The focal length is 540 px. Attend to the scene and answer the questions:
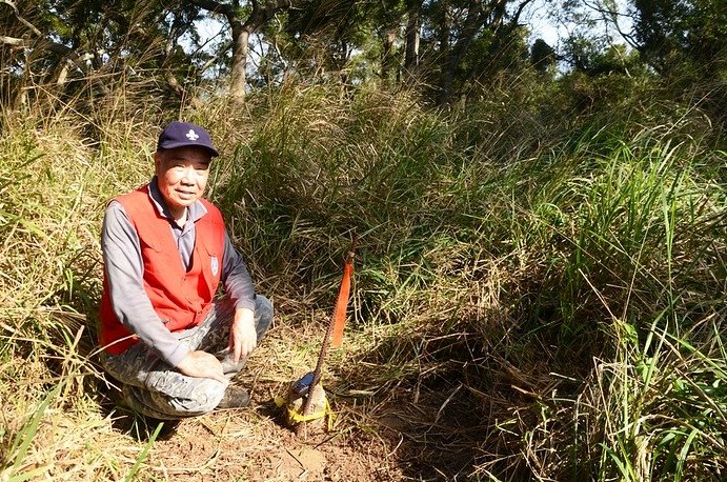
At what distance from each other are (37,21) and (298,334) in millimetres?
4040

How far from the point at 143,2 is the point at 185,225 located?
2508mm

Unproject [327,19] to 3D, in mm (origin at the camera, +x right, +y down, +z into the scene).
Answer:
(-285, -1757, 4194)

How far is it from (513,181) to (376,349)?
1.15 metres

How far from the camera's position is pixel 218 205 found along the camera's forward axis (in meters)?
3.00

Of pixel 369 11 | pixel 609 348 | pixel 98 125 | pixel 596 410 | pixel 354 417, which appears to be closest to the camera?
pixel 596 410

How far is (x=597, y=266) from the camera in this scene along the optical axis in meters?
2.05

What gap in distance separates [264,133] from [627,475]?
259cm

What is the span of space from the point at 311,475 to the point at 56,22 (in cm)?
514

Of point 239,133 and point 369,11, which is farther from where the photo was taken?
point 369,11

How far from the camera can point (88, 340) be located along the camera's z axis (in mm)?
2116

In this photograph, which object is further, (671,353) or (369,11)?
(369,11)

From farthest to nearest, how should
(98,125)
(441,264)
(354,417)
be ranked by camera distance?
(98,125) > (441,264) > (354,417)

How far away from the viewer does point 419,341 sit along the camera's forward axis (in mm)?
2380

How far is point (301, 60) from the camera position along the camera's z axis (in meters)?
3.55

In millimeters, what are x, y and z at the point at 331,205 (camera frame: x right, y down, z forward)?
(-176, -196, 2958)

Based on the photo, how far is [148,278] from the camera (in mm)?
1839

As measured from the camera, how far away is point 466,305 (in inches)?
93.0

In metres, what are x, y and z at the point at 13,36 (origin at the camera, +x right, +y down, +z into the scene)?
(-2.21, -1.29, 3.27)

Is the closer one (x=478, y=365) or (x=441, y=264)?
(x=478, y=365)

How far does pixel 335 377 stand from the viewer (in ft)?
7.71

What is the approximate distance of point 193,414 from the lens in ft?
5.99

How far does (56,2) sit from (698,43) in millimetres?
6728
